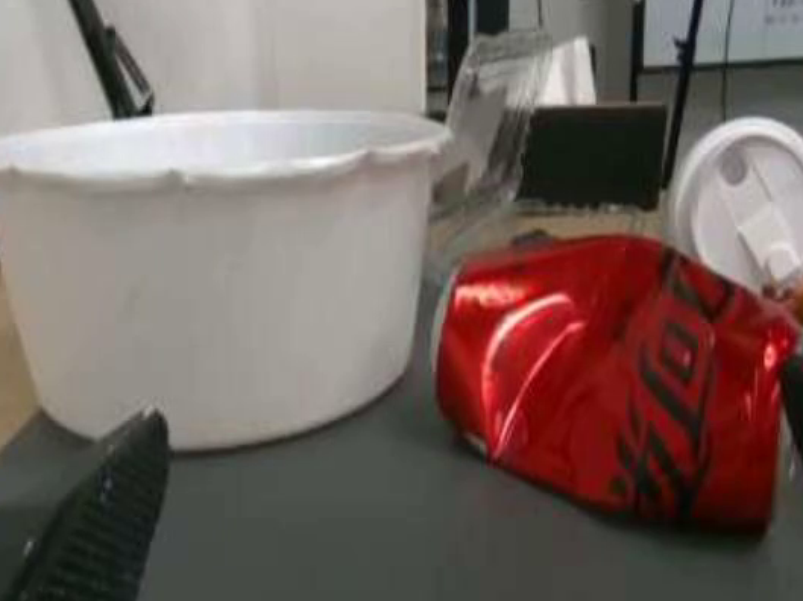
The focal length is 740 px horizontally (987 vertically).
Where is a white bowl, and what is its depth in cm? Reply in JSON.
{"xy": [211, 269], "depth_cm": 27.1}
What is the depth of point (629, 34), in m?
2.48
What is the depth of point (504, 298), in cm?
28.8
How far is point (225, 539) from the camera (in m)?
0.25
